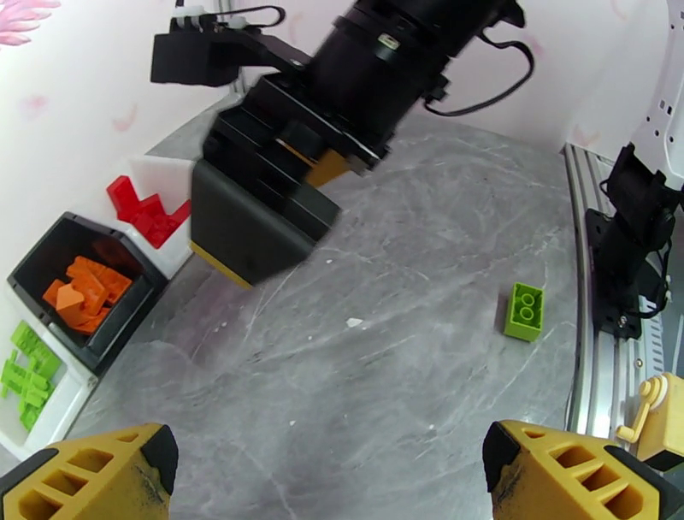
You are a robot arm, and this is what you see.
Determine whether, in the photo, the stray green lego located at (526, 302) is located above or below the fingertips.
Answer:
Above.
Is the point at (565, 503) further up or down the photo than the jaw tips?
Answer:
Down.
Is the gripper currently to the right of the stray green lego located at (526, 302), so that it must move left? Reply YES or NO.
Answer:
NO.
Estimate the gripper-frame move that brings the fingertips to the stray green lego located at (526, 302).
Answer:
Right by 17.9 cm, down by 7.7 cm and forward by 19.0 cm.
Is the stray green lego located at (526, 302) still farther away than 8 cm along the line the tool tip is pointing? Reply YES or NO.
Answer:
YES.
